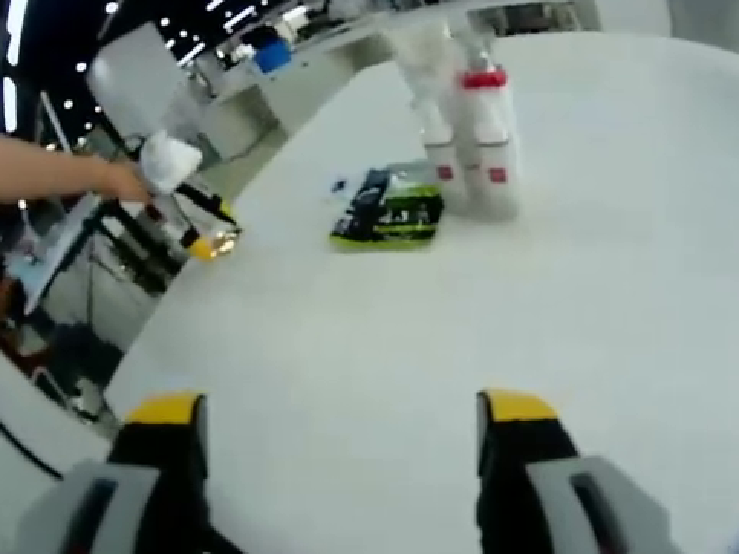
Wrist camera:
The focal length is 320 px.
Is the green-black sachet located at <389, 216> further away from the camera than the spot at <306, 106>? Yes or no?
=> No
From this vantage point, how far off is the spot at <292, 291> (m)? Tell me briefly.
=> 0.33 m.
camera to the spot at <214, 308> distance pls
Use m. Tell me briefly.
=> Approximately 0.37 m.
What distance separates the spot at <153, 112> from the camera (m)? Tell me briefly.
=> 3.03 m.
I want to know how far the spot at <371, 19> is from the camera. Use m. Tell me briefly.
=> Somewhere near 3.67 m.
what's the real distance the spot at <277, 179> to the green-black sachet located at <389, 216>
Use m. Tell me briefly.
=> Straight line: 0.30 m.
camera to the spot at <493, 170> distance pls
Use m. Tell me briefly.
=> About 0.24 m.
